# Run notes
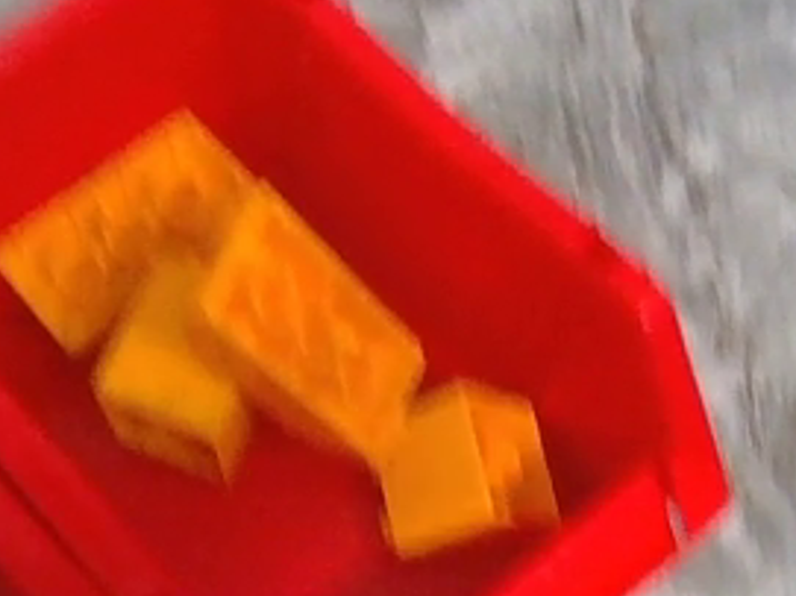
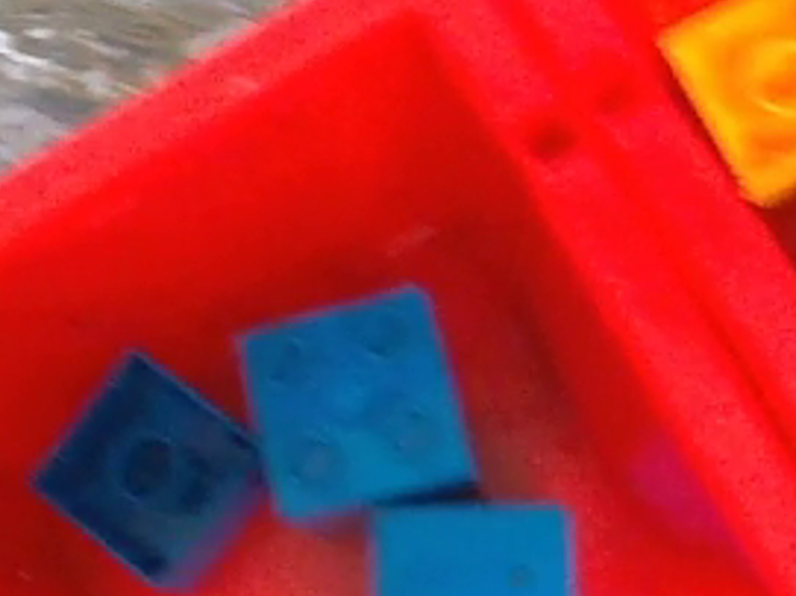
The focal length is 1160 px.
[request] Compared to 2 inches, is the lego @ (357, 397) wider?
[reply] No.
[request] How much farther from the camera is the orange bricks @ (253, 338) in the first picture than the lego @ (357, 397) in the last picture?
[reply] 2.7 inches.
